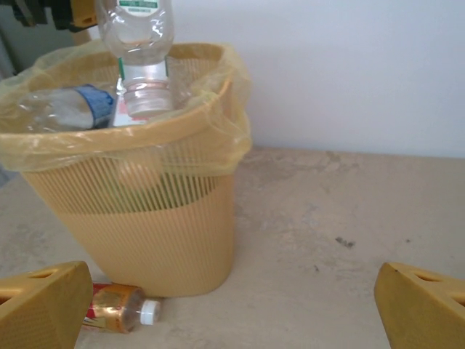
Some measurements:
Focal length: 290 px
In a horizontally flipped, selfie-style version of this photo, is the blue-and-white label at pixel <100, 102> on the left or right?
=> right
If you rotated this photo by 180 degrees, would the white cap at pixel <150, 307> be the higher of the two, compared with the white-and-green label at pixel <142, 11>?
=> yes
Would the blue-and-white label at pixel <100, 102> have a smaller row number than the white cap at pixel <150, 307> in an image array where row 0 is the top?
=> yes
